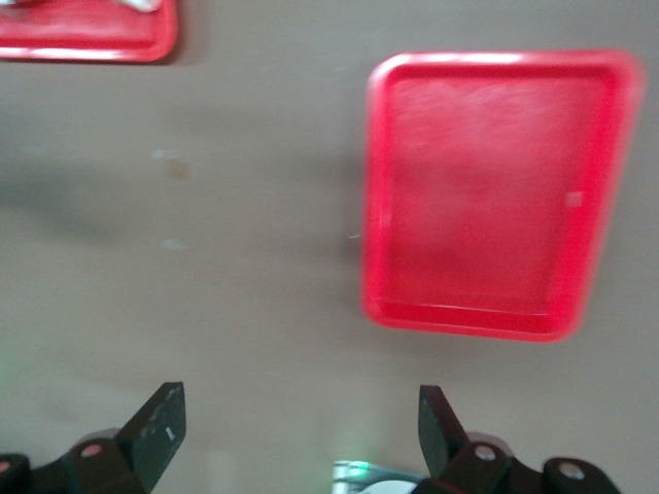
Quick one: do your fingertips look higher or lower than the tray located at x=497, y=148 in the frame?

The fingertips are lower in the frame.

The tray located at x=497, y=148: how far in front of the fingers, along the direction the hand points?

Approx. 0.308 metres.

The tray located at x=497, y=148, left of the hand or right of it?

It's right for the tray located at x=497, y=148.

